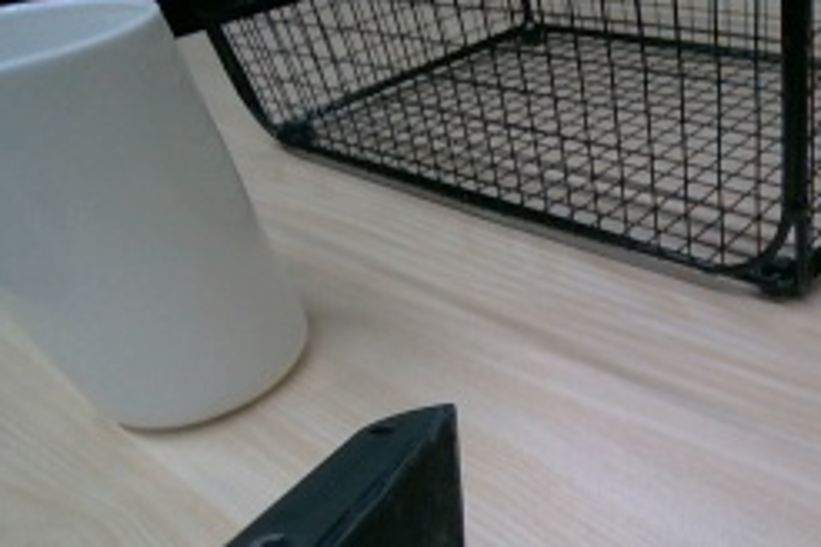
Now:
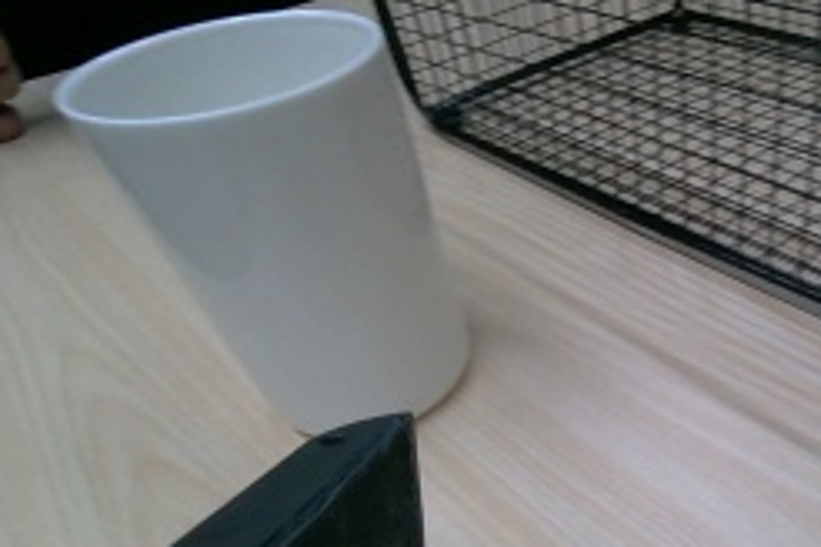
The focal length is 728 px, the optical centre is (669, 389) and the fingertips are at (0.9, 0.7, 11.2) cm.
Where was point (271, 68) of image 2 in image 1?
[30, 43]
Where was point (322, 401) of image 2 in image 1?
[154, 398]
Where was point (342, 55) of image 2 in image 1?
[105, 25]
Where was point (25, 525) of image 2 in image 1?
out of view
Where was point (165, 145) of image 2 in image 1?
out of view
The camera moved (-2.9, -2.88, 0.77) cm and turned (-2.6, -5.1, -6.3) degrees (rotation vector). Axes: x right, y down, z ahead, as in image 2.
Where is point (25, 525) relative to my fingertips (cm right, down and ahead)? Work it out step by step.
In image 1: out of view, so can't triangulate
Depth by eye ≈ 20.7 cm
Right of the camera ≈ -18.5 cm
Down from the camera ≈ 3.9 cm
From the fingertips = (right, down, depth) − fingertips = (-18.5, 3.9, 20.7) − (0.9, 0.7, 11.2) = (-19.4, 3.2, 9.5) cm
If I closed now, would that point be between the fingertips? no
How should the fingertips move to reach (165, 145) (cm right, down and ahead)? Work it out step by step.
In image 1: out of view, so can't triangulate
Depth by eye ≈ 15.0 cm
Right of the camera = (x − centre x) × depth / focal length = (165 − 669) × 15.0 / 728 = -10.4 cm
Down from the camera = (y − centre y) × depth / focal length = (145 − 389) × 15.0 / 728 = -5.0 cm
From the fingertips = (right, down, depth) − fingertips = (-10.4, -5.0, 15.0) − (0.9, 0.7, 11.2) = (-11.3, -5.7, 3.8) cm
If I closed now, would that point be between the fingertips? no
